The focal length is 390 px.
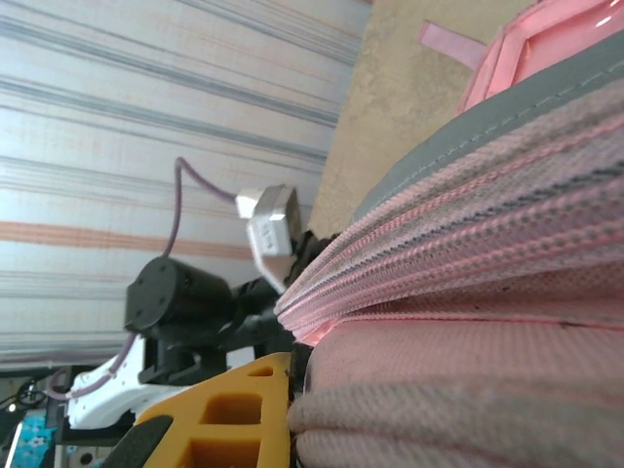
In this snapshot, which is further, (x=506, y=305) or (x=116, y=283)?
(x=116, y=283)

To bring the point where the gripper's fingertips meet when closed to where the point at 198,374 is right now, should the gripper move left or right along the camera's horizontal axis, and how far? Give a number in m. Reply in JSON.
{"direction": "left", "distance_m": 0.102}

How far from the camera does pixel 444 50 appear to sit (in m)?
0.464

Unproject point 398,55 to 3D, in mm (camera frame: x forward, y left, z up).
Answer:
(543, -126, 251)

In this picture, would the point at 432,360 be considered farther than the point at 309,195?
No

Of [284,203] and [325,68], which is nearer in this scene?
[284,203]

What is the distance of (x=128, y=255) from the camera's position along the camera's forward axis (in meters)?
0.699

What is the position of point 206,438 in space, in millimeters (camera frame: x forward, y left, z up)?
(58, 16, -31)

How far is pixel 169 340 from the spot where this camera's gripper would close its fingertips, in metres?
0.235

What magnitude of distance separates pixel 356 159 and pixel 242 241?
11.67 inches

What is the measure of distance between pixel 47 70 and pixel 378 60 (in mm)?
483

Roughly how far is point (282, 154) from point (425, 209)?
0.682 meters

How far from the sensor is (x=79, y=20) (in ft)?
1.754

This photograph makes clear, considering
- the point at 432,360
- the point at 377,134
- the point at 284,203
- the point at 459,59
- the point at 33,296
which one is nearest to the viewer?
the point at 432,360

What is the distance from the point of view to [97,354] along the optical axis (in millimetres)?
759

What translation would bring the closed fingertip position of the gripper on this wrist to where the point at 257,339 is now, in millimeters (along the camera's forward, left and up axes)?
(233, 45, -58)

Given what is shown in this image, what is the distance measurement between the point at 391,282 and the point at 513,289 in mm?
19

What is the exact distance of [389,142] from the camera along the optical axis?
540mm

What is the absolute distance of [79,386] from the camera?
46.1 cm

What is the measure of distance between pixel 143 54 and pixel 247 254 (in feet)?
1.312

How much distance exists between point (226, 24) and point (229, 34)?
0.56 inches

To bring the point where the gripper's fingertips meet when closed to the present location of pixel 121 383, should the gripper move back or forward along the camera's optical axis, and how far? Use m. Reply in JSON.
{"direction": "forward", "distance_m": 0.310}

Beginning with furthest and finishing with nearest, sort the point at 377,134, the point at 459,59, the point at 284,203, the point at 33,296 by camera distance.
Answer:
the point at 33,296 > the point at 377,134 > the point at 459,59 > the point at 284,203

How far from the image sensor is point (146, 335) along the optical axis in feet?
0.966

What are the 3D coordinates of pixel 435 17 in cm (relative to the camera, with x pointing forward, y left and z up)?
(48.2, -15.9, 27.2)

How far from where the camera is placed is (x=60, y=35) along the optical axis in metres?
0.534

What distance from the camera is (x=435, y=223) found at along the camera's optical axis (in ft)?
0.201
